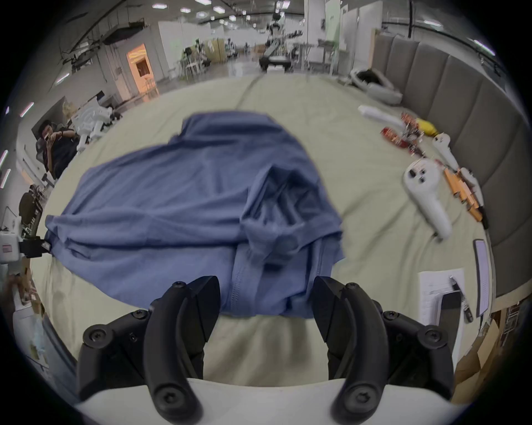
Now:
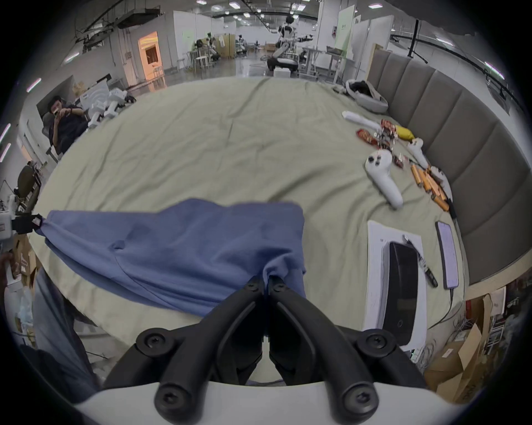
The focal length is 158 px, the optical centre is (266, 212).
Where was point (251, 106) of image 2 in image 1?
[245, 108]
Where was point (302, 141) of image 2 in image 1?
[323, 153]
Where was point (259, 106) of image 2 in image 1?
[256, 108]
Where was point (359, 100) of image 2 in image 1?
[370, 91]
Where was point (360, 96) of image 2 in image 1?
[370, 86]
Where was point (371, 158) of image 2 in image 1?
[411, 172]
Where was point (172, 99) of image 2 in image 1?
[155, 112]
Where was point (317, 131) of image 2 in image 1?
[337, 135]
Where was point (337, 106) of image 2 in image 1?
[349, 100]
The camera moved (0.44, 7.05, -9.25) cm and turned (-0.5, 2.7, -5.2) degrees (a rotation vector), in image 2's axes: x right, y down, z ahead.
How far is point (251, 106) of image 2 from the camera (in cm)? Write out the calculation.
In image 1: (245, 108)
Lens distortion: too large to triangulate
Estimated depth ≈ 40.9 cm
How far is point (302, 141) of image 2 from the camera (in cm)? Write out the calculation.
In image 1: (323, 153)
Lens distortion: too large to triangulate
Estimated depth ≈ 31.7 cm
